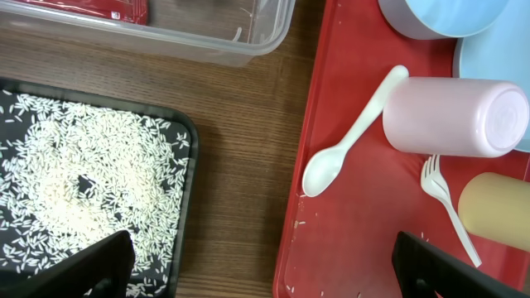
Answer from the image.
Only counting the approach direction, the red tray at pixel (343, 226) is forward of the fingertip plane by 145 mm.
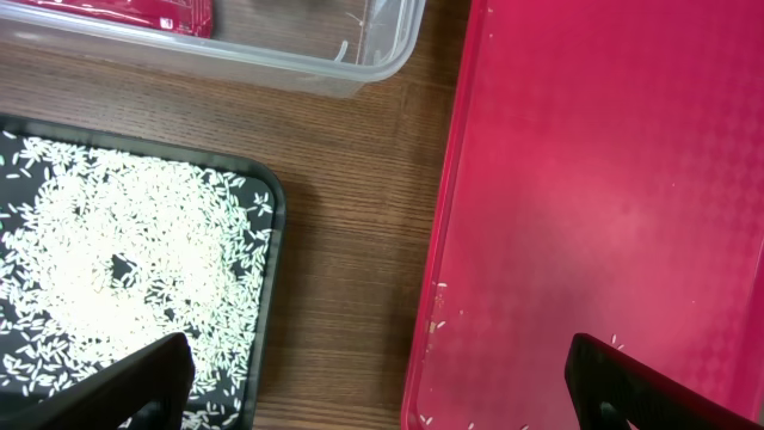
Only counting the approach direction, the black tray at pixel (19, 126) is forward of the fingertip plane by 139 mm.
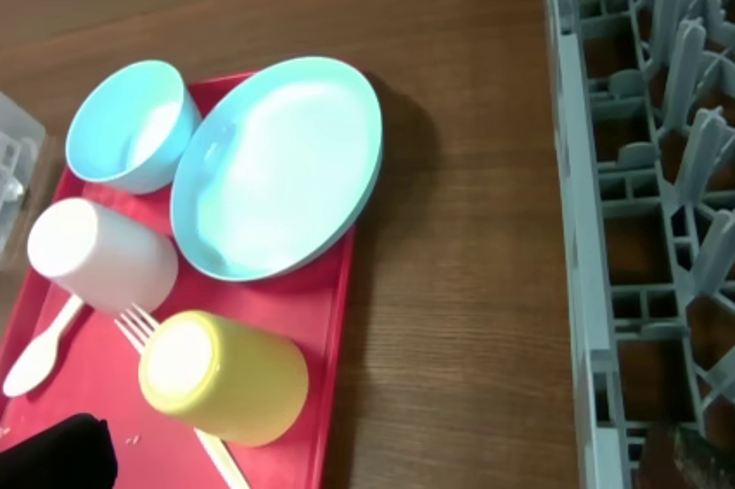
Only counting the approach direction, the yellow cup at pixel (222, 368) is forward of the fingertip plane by 164 mm.
